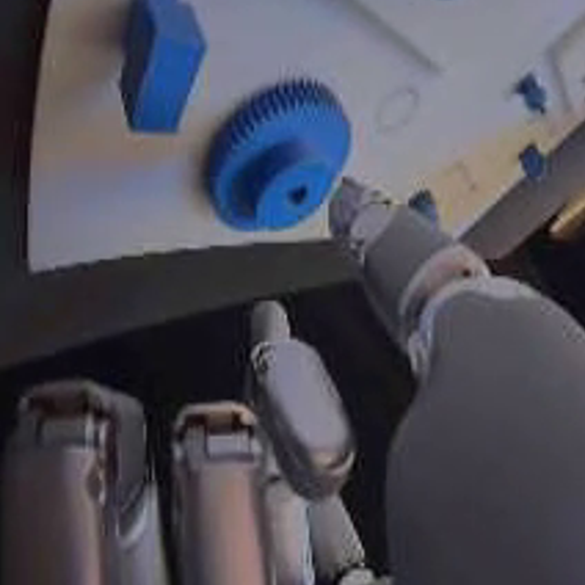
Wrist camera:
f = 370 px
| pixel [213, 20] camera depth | 9.6cm |
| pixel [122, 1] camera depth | 8.2cm |
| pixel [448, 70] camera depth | 15.8cm |
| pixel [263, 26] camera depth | 10.5cm |
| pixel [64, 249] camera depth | 13.3cm |
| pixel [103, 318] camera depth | 18.8cm |
